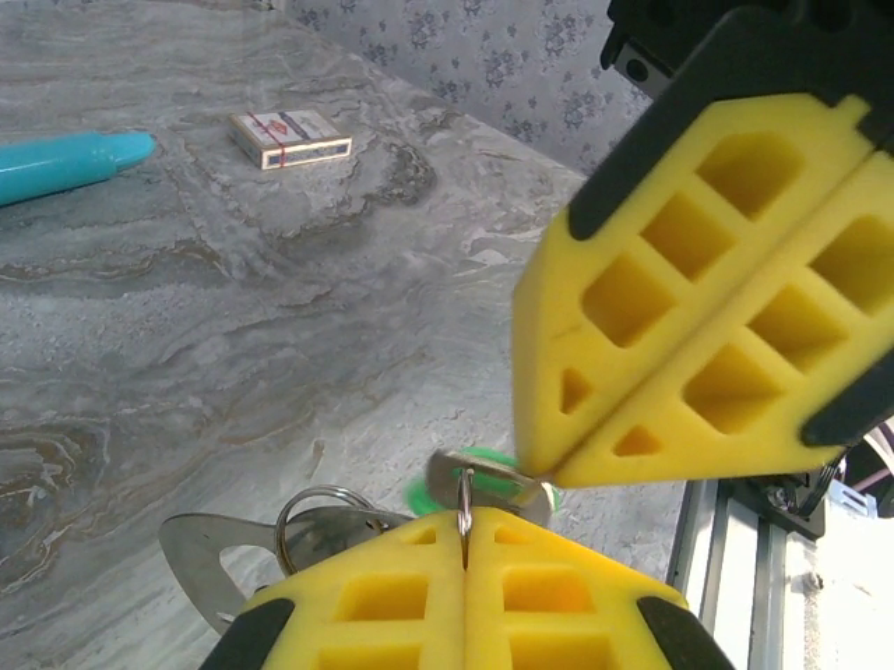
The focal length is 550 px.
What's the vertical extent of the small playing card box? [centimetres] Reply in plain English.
Its top is 1.9 cm up.
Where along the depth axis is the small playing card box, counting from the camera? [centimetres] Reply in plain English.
I'd say 45.3 cm.
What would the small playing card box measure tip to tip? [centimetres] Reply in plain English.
My estimate is 9.3 cm.
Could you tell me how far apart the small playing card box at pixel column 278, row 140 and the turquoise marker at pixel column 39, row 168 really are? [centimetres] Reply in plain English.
Roughly 17.0 cm in a straight line.
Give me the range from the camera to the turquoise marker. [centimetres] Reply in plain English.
That's 34.2 cm.
